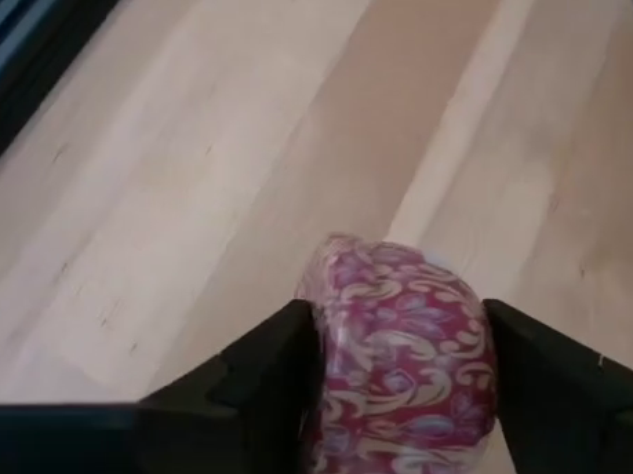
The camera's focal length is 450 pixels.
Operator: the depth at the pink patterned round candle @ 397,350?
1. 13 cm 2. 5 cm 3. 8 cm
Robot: 3
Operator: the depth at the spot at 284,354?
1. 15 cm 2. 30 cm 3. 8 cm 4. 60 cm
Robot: 3
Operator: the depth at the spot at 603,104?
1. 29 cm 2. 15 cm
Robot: 2
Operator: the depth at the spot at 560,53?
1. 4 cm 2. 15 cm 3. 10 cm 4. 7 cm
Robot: 2
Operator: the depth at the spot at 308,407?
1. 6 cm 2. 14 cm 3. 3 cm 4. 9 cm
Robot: 4
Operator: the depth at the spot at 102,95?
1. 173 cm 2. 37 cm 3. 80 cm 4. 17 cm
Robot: 4
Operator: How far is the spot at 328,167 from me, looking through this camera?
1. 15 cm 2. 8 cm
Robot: 1
